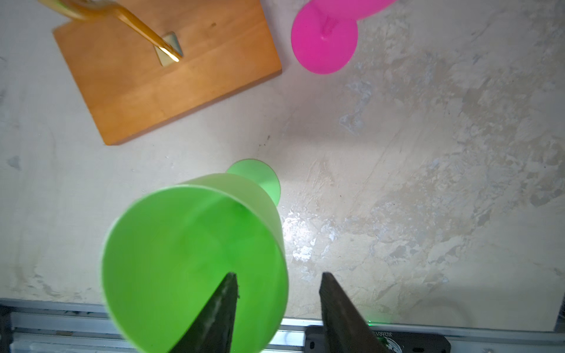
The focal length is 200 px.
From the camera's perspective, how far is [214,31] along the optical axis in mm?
207

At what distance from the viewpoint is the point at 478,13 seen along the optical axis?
0.733 ft

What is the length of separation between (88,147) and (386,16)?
0.380 metres

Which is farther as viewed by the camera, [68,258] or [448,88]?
[68,258]

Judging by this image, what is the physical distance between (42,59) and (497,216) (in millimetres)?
582

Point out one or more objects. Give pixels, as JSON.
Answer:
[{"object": "green glass", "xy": [189, 250]}]

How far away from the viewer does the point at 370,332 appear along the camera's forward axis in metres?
0.062

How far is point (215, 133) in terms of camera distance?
241 millimetres

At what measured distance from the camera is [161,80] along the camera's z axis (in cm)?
21.4

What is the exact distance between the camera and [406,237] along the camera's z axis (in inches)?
10.20

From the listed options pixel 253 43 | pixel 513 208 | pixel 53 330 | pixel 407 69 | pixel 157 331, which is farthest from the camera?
pixel 53 330

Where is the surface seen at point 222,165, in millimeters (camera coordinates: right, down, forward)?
(-70, -10, 246)

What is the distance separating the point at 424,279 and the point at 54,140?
0.500m

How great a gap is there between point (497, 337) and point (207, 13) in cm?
53.2

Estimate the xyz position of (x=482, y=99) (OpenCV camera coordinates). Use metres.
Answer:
(0.241, -0.083, 0.236)

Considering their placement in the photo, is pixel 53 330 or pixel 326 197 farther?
pixel 53 330

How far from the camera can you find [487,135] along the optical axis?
9.50 inches

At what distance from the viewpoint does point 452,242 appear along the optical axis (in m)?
0.260
